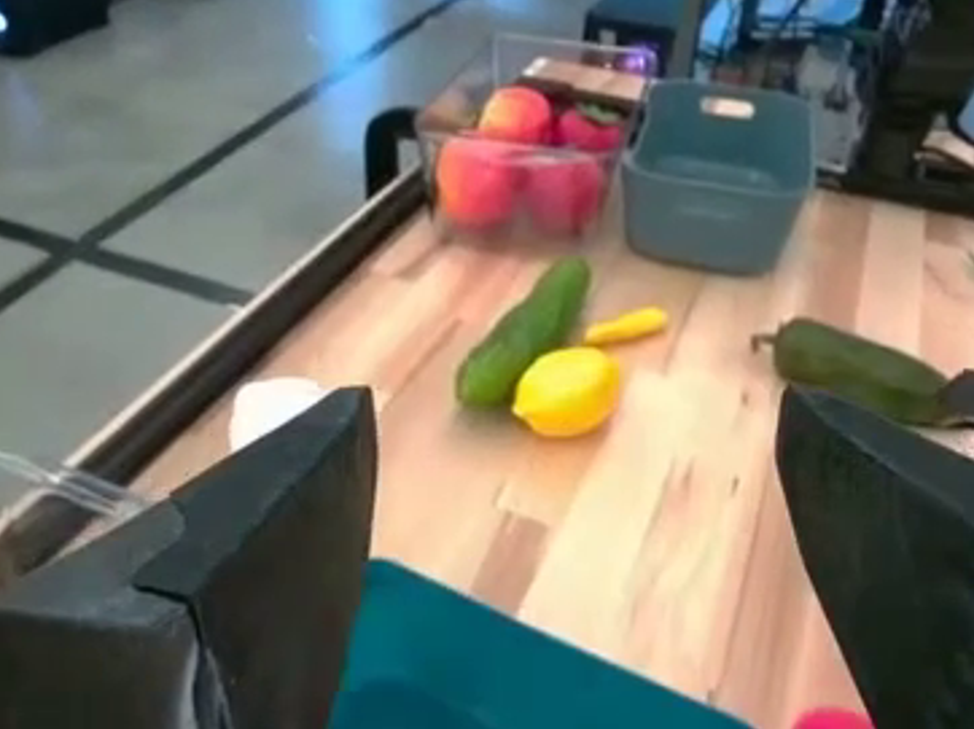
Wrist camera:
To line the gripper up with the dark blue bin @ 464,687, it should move 2.6 cm to the left and 23.8 cm down.
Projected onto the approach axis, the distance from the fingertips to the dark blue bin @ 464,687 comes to 19.7 cm.
